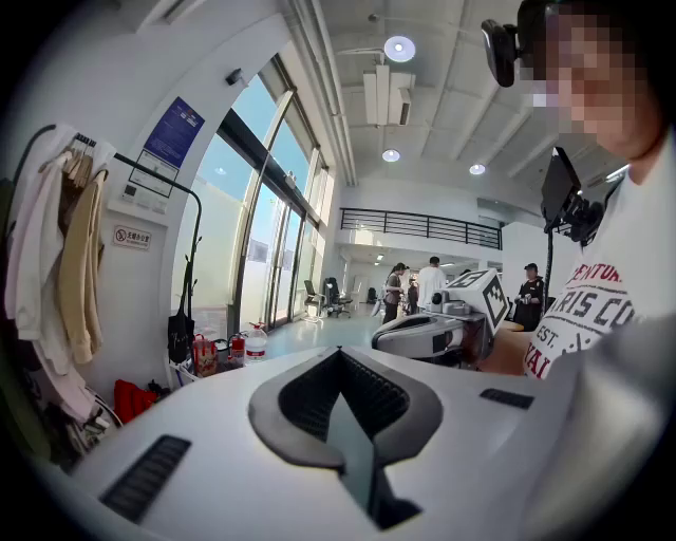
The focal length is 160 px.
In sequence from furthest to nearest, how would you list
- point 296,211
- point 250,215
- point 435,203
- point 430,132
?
point 435,203 → point 430,132 → point 296,211 → point 250,215

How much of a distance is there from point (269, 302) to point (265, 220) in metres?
1.372

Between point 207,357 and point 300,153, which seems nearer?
point 207,357

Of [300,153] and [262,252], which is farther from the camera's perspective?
[300,153]

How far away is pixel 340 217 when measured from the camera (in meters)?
5.565

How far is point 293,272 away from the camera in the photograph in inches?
133.63

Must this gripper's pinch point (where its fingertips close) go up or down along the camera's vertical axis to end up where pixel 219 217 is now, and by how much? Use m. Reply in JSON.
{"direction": "up", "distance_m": 0.659}

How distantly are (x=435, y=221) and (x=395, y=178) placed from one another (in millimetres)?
2179

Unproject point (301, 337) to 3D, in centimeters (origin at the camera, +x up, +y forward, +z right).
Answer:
(-115.5, 260.8, -65.6)

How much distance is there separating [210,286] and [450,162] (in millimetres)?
8079

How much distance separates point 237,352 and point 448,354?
1791 millimetres

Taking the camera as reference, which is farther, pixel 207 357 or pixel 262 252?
pixel 262 252

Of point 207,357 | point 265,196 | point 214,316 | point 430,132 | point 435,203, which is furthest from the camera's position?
point 435,203

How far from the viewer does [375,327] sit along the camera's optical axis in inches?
147.31

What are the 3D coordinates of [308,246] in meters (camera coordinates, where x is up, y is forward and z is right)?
(0.642, 4.126, -0.802)

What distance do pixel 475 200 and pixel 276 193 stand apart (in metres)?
6.955

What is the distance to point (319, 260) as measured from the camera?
4391 millimetres

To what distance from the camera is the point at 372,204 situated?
541.9cm

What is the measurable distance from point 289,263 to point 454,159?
267.54 inches

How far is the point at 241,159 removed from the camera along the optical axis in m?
1.598

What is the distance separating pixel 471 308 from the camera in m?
0.156

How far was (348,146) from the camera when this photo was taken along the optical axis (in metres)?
3.810

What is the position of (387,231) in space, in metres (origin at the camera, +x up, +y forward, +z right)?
(1.356, 5.307, 1.647)

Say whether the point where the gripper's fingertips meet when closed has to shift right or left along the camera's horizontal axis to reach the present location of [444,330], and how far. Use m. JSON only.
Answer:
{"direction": "right", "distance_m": 0.095}

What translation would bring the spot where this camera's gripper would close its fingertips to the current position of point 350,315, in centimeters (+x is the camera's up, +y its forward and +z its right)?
(-137.1, 488.9, 33.5)

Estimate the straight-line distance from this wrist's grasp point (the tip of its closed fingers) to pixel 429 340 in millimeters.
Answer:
82

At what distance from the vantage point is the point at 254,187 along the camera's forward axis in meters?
1.835
